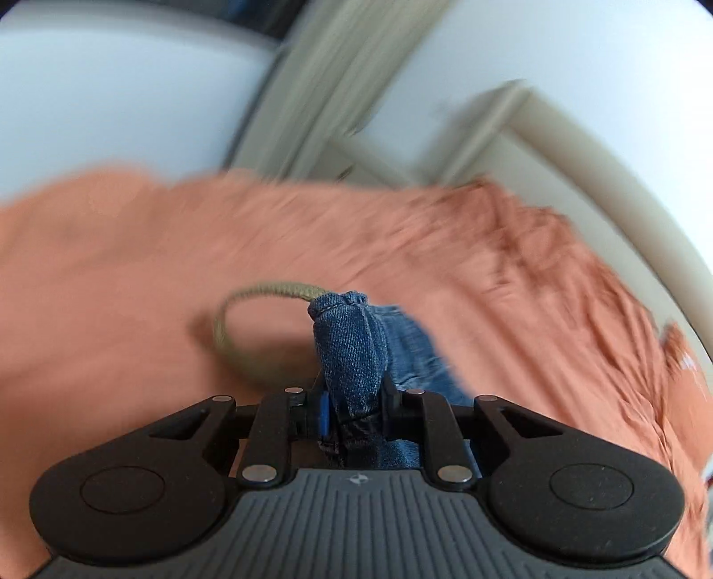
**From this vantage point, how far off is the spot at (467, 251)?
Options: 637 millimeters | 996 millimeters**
637 millimeters

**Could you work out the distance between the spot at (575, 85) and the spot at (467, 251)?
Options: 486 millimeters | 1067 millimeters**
1067 millimeters

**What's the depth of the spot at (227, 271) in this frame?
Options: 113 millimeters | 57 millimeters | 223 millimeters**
223 millimeters

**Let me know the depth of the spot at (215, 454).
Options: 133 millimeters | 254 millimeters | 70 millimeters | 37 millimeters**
70 millimeters

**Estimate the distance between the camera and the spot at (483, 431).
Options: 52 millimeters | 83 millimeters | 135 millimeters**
83 millimeters

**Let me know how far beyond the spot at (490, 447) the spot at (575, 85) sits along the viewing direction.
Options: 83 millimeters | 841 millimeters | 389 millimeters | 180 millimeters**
841 millimeters

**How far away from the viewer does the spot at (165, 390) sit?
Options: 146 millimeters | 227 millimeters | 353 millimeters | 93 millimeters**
146 millimeters

